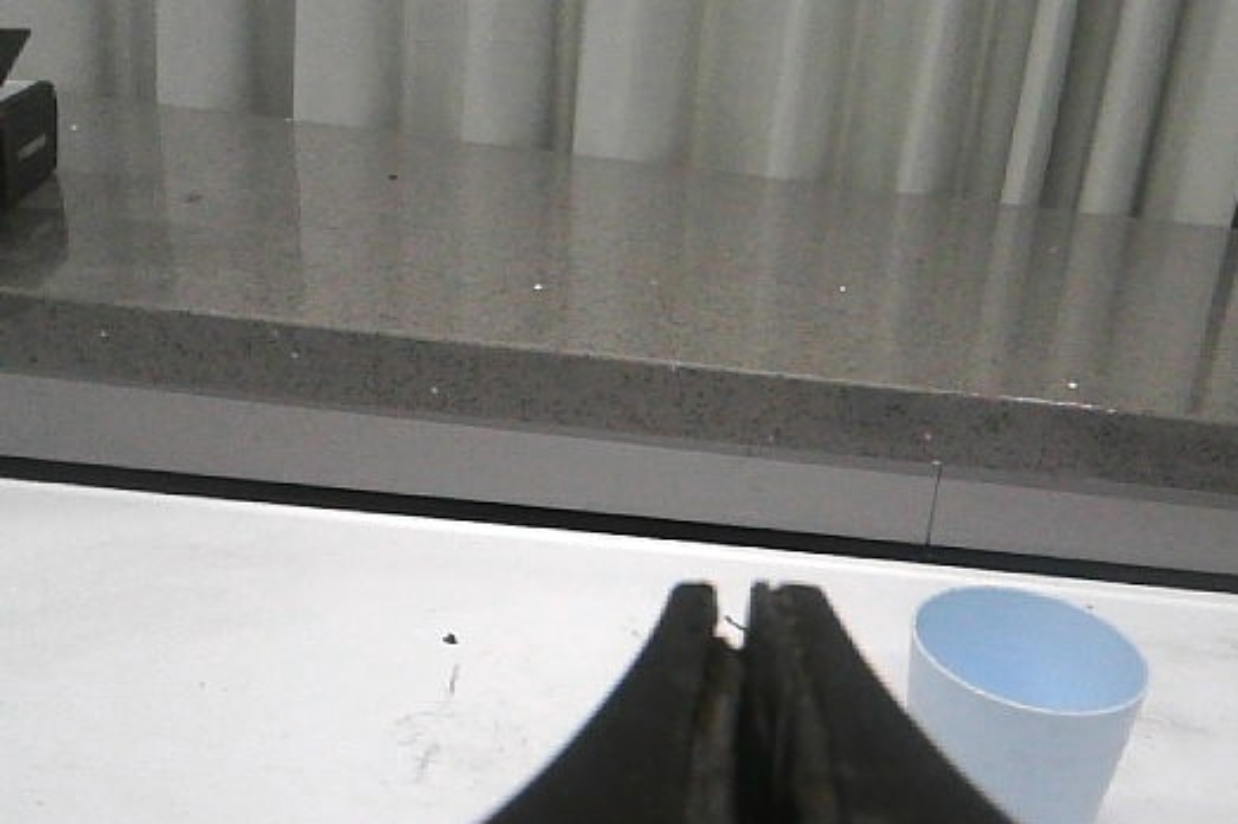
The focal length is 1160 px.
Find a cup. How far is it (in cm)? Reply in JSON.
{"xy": [1023, 728], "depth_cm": 34.6}
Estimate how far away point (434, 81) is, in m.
1.158
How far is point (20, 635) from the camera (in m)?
0.460
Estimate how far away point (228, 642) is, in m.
0.471
